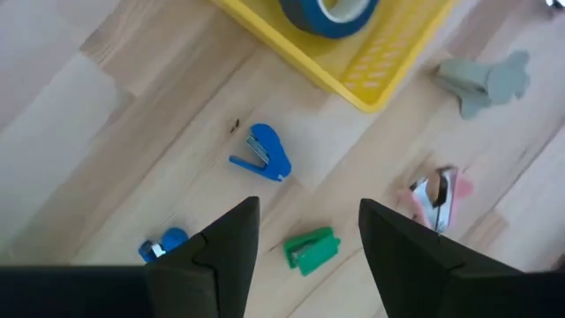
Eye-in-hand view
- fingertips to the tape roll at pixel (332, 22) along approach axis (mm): 85
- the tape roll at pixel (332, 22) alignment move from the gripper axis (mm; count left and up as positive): (-18, +72)
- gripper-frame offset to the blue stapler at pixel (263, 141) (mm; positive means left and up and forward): (+23, +2, +82)
